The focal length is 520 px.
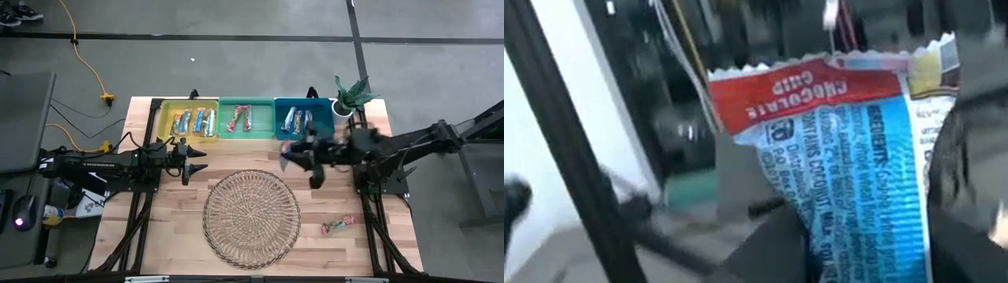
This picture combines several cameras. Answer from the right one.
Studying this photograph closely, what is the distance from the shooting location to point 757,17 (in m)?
3.505

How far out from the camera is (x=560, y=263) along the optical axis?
3.347 metres

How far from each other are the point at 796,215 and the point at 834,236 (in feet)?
0.038

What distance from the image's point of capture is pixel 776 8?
3.471m

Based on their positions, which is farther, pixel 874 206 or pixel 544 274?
pixel 544 274

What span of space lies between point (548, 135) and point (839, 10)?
1.008 m

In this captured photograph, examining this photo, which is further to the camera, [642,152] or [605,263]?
[642,152]

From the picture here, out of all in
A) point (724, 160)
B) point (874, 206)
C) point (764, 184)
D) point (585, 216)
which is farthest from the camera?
point (724, 160)

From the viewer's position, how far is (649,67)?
12.311 ft

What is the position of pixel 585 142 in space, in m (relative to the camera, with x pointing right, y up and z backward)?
(-0.203, -0.002, -0.642)

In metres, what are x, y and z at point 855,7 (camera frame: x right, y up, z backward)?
(0.265, 0.357, -1.350)

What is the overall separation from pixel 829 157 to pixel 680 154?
391.4cm

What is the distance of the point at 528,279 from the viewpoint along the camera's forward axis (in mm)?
3291

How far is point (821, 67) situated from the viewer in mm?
84

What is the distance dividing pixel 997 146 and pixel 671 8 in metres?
2.269

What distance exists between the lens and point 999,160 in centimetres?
263.9

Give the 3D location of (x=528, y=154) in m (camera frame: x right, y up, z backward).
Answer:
(-1.431, -0.079, -3.420)

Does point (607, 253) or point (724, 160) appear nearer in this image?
point (607, 253)

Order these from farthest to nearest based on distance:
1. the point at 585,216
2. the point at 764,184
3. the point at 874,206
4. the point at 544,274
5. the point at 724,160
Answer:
1. the point at 544,274
2. the point at 724,160
3. the point at 764,184
4. the point at 585,216
5. the point at 874,206

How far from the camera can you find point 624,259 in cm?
68.1

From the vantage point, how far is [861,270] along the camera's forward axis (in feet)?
0.266

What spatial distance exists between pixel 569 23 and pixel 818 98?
12.138ft

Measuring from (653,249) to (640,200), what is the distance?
3196 mm
